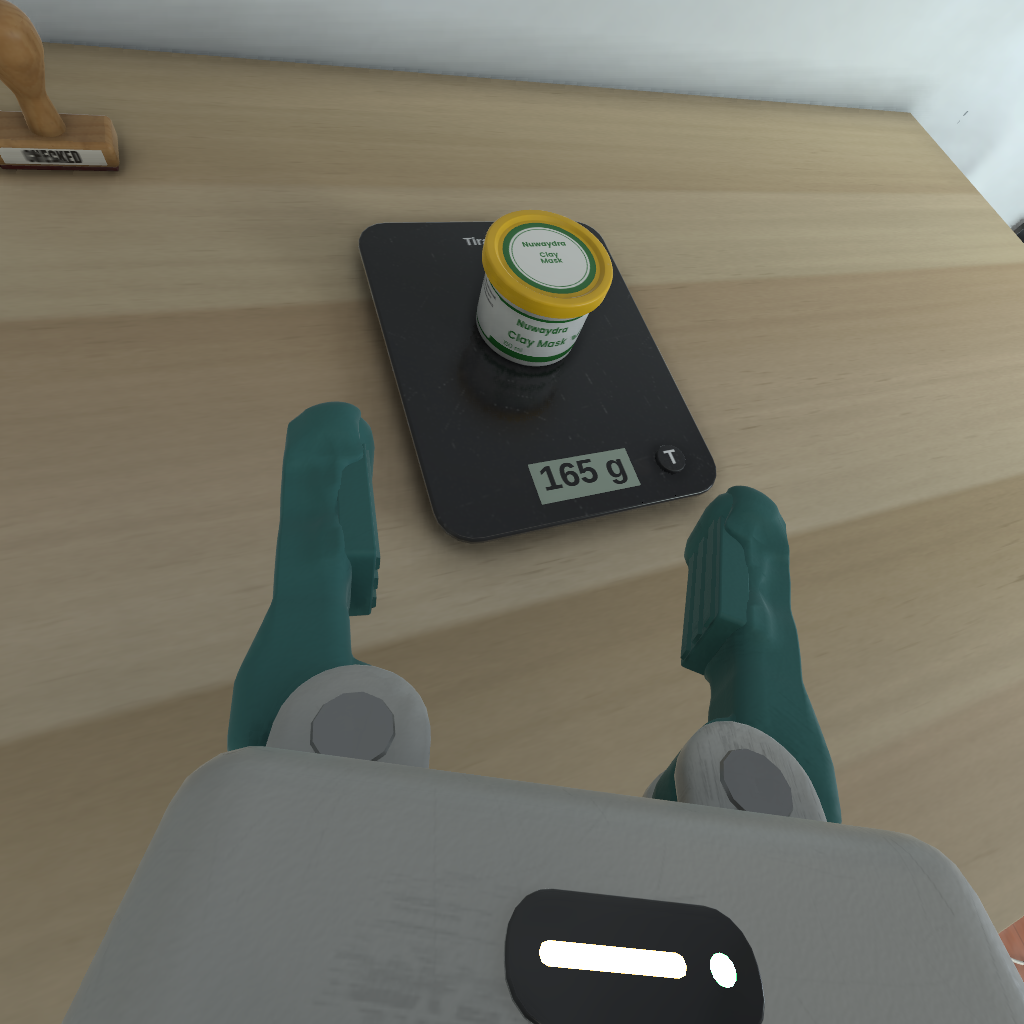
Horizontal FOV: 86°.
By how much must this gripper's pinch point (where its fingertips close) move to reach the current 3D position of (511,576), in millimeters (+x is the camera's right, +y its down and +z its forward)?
(-7, 39, 157)

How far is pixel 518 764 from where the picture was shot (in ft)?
0.797

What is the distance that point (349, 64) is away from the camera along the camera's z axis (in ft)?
1.410

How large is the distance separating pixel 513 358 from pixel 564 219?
7.9 centimetres

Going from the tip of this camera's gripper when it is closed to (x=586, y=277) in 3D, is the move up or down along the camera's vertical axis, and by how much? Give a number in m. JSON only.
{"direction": "up", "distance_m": 0.117}

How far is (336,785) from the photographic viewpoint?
0.144 ft

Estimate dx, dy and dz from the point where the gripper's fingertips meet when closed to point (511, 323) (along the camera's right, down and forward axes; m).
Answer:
(-0.007, -0.095, 0.169)

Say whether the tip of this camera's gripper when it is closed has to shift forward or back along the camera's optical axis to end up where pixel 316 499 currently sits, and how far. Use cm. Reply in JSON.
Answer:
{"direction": "back", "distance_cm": 3.0}

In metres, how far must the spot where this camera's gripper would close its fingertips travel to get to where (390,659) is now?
0.159

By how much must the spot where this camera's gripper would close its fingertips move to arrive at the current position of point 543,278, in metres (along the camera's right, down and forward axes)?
(0.010, -0.113, 0.155)

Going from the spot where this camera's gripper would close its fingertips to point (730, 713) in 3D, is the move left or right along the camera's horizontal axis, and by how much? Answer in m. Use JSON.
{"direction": "right", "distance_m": 0.027}

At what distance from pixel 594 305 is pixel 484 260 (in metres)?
0.061

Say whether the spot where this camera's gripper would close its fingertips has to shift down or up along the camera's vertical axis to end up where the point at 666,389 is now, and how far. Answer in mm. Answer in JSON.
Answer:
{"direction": "up", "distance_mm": 69}

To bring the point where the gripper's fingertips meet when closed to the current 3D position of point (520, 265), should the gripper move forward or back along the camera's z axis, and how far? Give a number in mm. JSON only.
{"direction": "forward", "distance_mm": 155}

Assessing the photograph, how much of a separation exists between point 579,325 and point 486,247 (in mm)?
64

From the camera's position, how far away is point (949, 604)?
0.339 m

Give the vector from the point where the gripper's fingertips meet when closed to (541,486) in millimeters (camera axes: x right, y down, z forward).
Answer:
(9, -7, 162)

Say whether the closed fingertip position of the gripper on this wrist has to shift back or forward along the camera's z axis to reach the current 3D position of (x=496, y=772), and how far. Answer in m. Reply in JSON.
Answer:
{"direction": "forward", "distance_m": 0.117}

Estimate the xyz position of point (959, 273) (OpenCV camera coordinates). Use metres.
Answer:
(0.420, -0.224, 0.512)

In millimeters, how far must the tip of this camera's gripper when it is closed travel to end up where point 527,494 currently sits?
159
